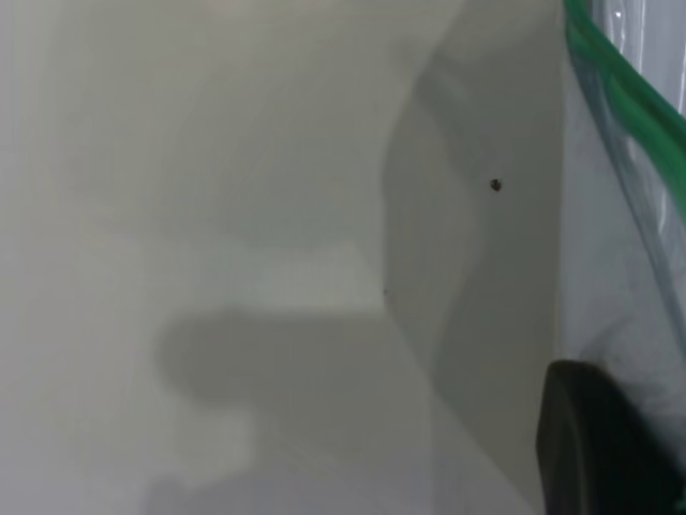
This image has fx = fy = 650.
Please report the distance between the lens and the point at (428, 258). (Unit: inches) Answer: 9.9 in
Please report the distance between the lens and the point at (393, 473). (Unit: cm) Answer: 23.9 cm
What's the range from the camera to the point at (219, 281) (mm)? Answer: 246 mm
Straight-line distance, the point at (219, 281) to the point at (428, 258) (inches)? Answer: 3.1 in
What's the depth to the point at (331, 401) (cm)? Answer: 24.1 cm
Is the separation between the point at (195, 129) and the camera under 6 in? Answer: no
